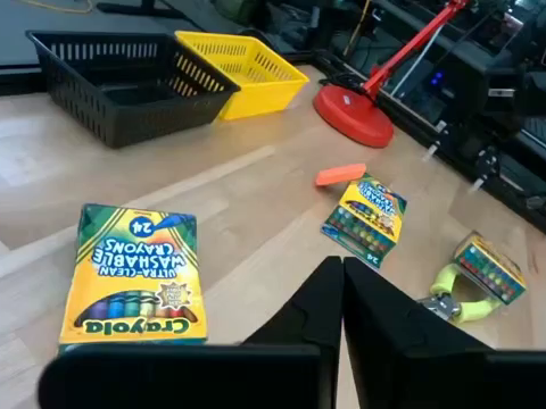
the spot at pixel (375,192) z-depth (centimeters): 41.3
estimated depth of the spot at pixel (370,97) (centimeters): 62.3
the spot at pixel (8,183) vs the spot at pixel (400,238) nearer: spot at pixel (8,183)
camera proximity the spot at pixel (174,238) vs the spot at pixel (195,214): spot at pixel (174,238)
